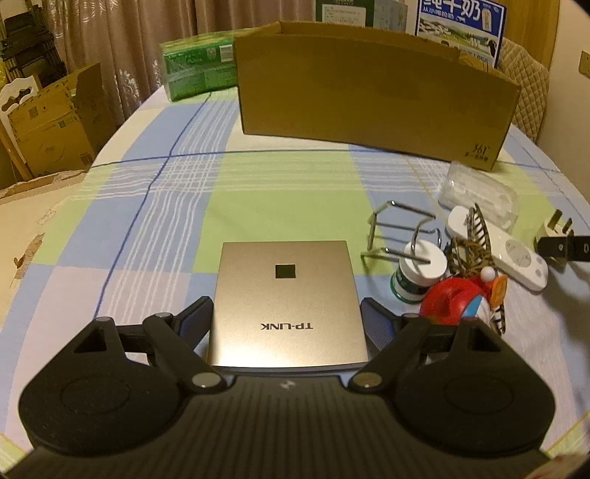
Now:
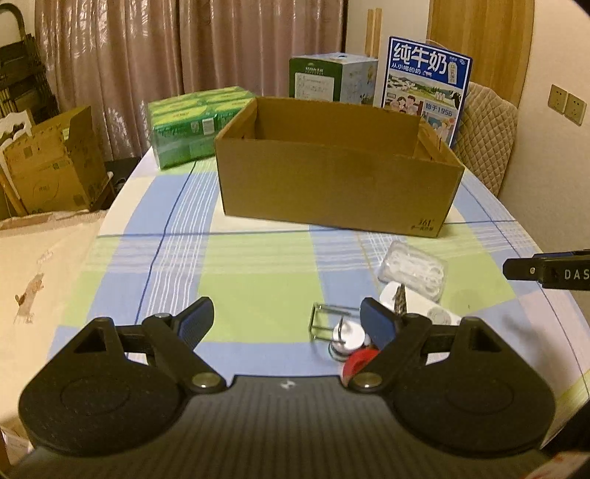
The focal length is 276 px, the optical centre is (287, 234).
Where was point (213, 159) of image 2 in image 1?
[231, 89]
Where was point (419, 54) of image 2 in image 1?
[451, 0]
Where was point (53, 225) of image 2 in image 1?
[58, 185]
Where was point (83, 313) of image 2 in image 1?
[61, 244]
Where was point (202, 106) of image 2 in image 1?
[219, 37]
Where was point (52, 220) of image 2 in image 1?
[58, 180]
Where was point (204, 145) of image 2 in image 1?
[221, 74]
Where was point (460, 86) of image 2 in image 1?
[495, 33]
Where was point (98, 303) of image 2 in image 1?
[80, 232]
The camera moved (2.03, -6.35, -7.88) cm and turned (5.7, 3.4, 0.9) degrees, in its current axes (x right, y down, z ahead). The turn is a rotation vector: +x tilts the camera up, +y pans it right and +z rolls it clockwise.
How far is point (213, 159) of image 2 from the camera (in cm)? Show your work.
Same point in image 1: (231, 89)
Lens distortion: too large to triangulate
Depth ~ 55.2 cm
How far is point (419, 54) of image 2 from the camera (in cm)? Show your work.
Same point in image 1: (451, 0)
Lens distortion: too large to triangulate
Depth ~ 53.1 cm
